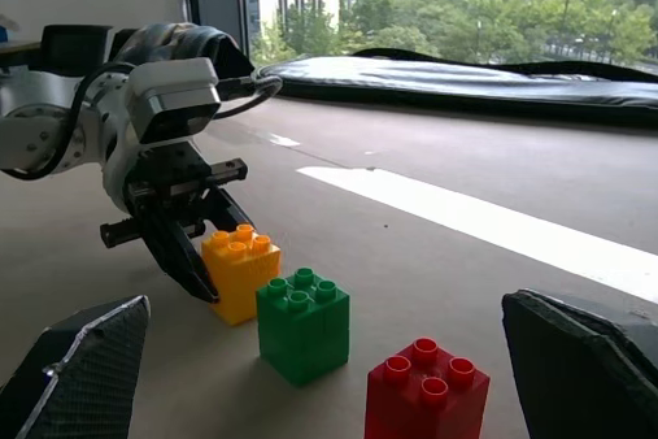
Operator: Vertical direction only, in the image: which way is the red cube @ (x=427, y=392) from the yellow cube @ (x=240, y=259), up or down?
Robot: down
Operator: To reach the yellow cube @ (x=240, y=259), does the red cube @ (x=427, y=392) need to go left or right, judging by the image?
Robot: left
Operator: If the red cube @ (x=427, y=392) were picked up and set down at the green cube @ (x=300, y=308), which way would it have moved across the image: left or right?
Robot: left
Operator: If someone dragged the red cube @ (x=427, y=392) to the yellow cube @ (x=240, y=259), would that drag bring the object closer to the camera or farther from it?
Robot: farther
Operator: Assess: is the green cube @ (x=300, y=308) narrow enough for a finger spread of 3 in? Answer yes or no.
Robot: yes
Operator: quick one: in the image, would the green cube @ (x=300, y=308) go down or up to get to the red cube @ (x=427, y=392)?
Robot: down
